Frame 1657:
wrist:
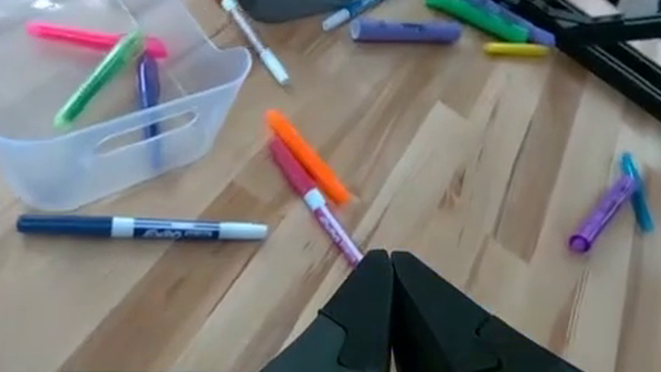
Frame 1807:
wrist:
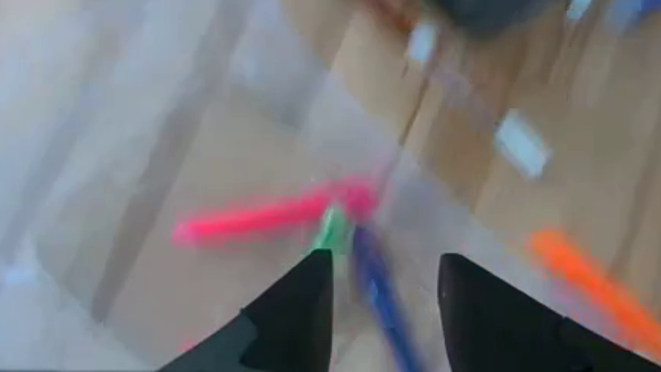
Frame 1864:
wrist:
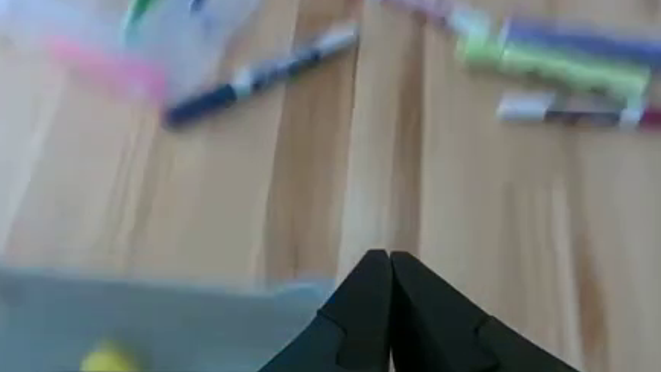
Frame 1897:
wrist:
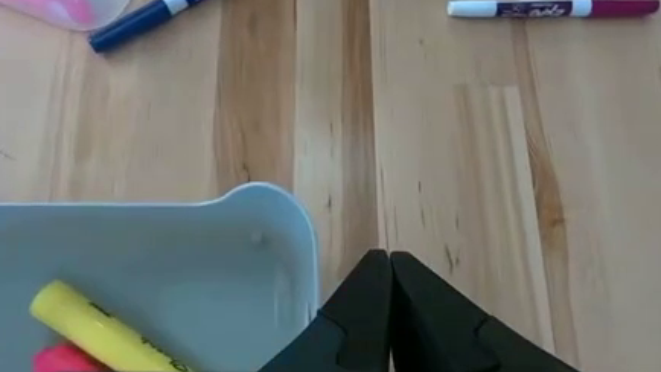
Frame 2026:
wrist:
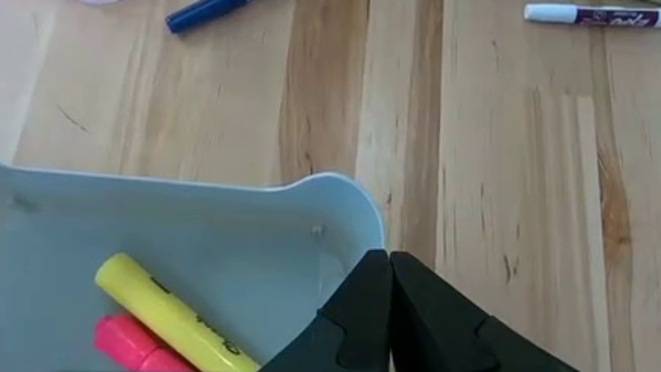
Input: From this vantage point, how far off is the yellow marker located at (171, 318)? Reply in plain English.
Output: Approximately 216 mm.
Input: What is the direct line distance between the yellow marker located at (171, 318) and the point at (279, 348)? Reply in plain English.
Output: My estimate is 51 mm.
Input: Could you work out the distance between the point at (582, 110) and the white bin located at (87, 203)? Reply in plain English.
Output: It comes to 263 mm.
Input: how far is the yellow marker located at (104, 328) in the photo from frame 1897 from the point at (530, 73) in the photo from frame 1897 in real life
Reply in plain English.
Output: approx 264 mm
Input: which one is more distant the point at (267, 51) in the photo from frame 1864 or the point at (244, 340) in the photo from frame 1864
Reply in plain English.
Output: The point at (267, 51) in the photo from frame 1864, by depth.
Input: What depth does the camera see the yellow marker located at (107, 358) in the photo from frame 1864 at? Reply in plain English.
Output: It's roughly 228 mm from the lens.
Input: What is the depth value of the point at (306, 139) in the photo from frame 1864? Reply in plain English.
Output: 294 mm, roughly.
